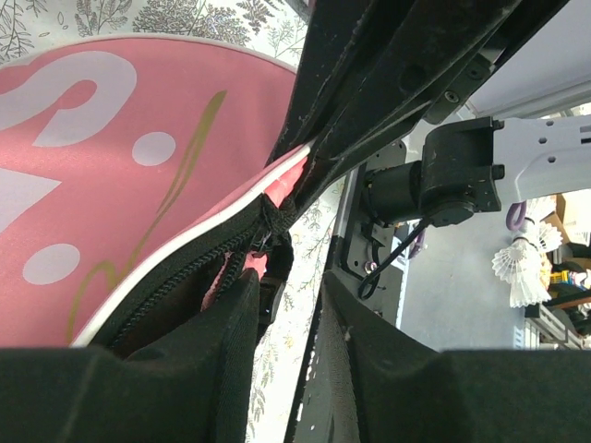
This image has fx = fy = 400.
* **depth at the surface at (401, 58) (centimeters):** 11.3
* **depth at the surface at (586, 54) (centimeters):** 58.4
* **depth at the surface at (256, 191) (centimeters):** 12.3
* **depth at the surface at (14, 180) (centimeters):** 18.5
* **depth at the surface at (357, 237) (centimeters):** 43.2
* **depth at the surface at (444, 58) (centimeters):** 10.7
